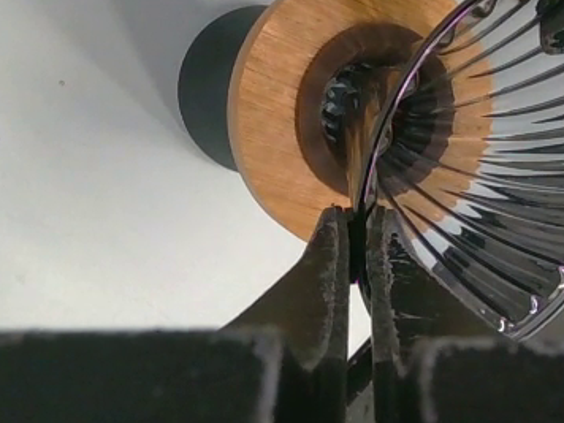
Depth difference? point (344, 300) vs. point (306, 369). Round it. 2 in.
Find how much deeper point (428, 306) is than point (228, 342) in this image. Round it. 2 in.
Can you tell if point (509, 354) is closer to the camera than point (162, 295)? Yes.
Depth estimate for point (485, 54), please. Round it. 7 in.
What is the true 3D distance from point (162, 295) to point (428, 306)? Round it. 11 in.
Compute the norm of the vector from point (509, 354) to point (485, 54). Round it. 6 in.
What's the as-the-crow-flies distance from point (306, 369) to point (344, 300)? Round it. 2 in.
